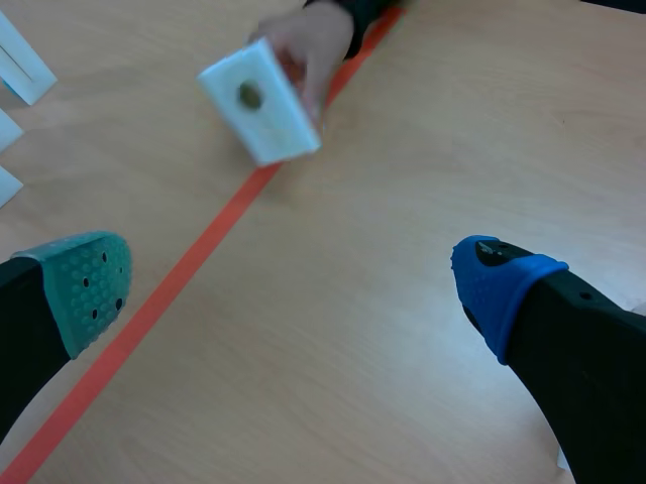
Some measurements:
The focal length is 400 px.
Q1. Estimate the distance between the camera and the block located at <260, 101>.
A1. 29.2 centimeters

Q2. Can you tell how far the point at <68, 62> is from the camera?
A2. 48.7 centimeters

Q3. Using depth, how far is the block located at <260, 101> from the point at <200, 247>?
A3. 13.8 centimeters

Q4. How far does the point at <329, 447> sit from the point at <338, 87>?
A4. 34.7 centimeters

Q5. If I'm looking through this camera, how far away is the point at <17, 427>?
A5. 28.8 centimeters

